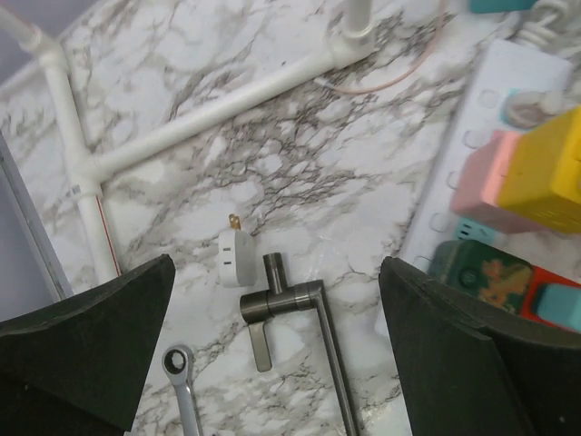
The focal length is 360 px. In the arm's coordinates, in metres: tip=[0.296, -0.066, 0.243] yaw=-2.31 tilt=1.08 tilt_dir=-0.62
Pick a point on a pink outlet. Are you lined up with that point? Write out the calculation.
Pink outlet: at (485, 170)
Spot straight below the gripper: (335, 282)
Error right in the picture ≈ 0.127 m
Error up in the picture ≈ 0.080 m
Picture right, in the arm's axes = (cos(yaw), sin(yaw)) = (cos(-2.31), sin(-2.31)) = (-0.674, -0.739)
Picture up, in the arm's axes = (-sin(yaw), cos(yaw)) = (0.739, -0.674)
Move = error right × picture right + error up × picture up = 0.127 × (-0.674, -0.739) + 0.080 × (0.739, -0.674) = (-0.026, -0.148) m
Target = tip + move = (0.296, -0.066) + (-0.026, -0.148) = (0.270, -0.214) m
Length of the move = √((-0.026)² + (-0.148)²) = 0.150 m
Lined up (within 0.02 m)? 0.150 ≥ 0.02, so no
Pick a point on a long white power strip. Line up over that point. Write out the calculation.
Long white power strip: at (511, 67)
Spot straight below the gripper: (335, 282)
Error right in the picture ≈ 0.174 m
Error up in the picture ≈ 0.192 m
Picture right, in the arm's axes = (cos(yaw), sin(yaw)) = (cos(-2.31), sin(-2.31)) = (-0.674, -0.739)
Picture up, in the arm's axes = (-sin(yaw), cos(yaw)) = (0.739, -0.674)
Move = error right × picture right + error up × picture up = 0.174 × (-0.674, -0.739) + 0.192 × (0.739, -0.674) = (0.025, -0.258) m
Target = tip + move = (0.296, -0.066) + (0.025, -0.258) = (0.321, -0.324) m
Length of the move = √(0.025² + (-0.258)²) = 0.259 m
Lined up before the move (within 0.02 m)? 0.259 ≥ 0.02, so no
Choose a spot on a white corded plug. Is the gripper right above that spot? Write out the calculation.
White corded plug: at (237, 252)
Spot straight below the gripper: (335, 282)
Error right in the picture ≈ -0.085 m
Error up in the picture ≈ 0.028 m
Picture right, in the arm's axes = (cos(yaw), sin(yaw)) = (cos(-2.31), sin(-2.31)) = (-0.674, -0.739)
Picture up, in the arm's axes = (-sin(yaw), cos(yaw)) = (0.739, -0.674)
Move = error right × picture right + error up × picture up = -0.085 × (-0.674, -0.739) + 0.028 × (0.739, -0.674) = (0.078, 0.044) m
Target = tip + move = (0.296, -0.066) + (0.078, 0.044) = (0.374, -0.022) m
Length of the move = √(0.078² + 0.044²) = 0.090 m
Lined up (within 0.02 m)? 0.090 ≥ 0.02, so no
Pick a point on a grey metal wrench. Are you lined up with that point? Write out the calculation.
Grey metal wrench: at (178, 356)
Spot straight below the gripper: (335, 282)
Error right in the picture ≈ -0.177 m
Error up in the picture ≈ -0.079 m
Picture right, in the arm's axes = (cos(yaw), sin(yaw)) = (cos(-2.31), sin(-2.31)) = (-0.674, -0.739)
Picture up, in the arm's axes = (-sin(yaw), cos(yaw)) = (0.739, -0.674)
Move = error right × picture right + error up × picture up = -0.177 × (-0.674, -0.739) + (-0.079) × (0.739, -0.674) = (0.061, 0.184) m
Target = tip + move = (0.296, -0.066) + (0.061, 0.184) = (0.357, 0.118) m
Length of the move = √(0.061² + 0.184²) = 0.194 m
Lined up (within 0.02 m)? 0.194 ≥ 0.02, so no
